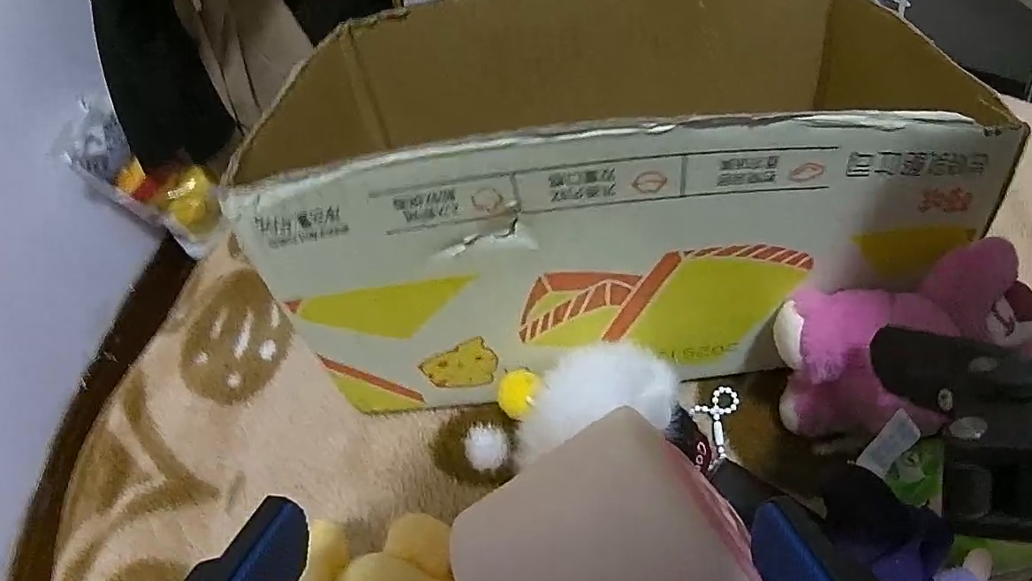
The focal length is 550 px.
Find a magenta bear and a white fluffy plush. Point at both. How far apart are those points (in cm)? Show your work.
Magenta bear: pixel (972, 291), depth: about 13.2 cm
White fluffy plush: pixel (594, 378), depth: about 15.3 cm
Difference in the image plane: about 12.7 cm
Depth difference = 15.3 - 13.2 = 2.1 cm
Total distance = sqrt(difference in the image plane^2 + depth difference^2) = sqrt(12.7^2 + 2.1^2) = 12.9 cm
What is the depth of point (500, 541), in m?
0.104
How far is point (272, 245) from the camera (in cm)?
13.8
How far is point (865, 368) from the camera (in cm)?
14.2
